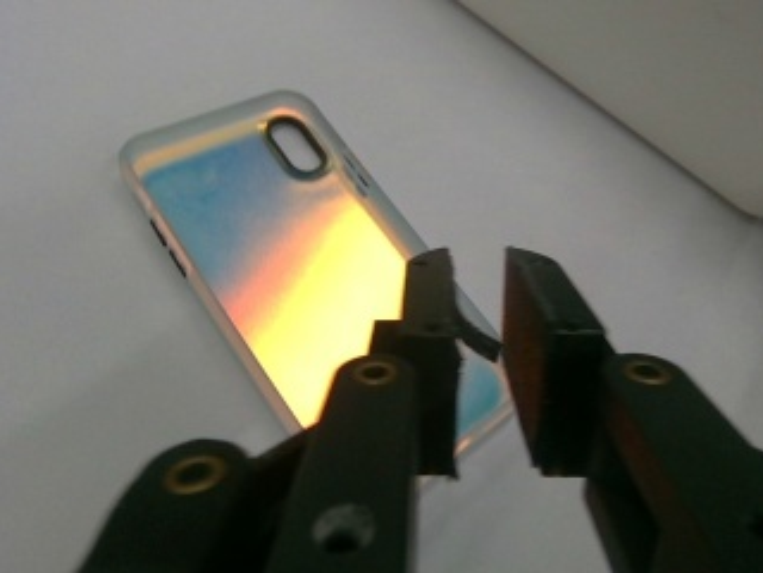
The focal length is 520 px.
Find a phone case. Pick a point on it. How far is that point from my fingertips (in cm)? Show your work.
Where the fingertips would meet: pixel (470, 296), depth ≈ 11.2 cm
Phone case: pixel (277, 225), depth ≈ 18.4 cm
Forward = object depth − fingertip depth = 18.4 − 11.2 = 7.2 cm
Right of the fingertips ≈ -6.2 cm
Down from the fingertips ≈ -2.4 cm
Distance = √(forward² + right² + down²) = √(7.2² + (-6.2)² + (-2.4)²) = 9.8 cm
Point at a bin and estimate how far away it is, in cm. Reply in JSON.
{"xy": [728, 96], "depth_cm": 22.2}
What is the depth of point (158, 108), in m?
0.195
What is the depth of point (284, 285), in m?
0.174
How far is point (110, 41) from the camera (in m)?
0.205
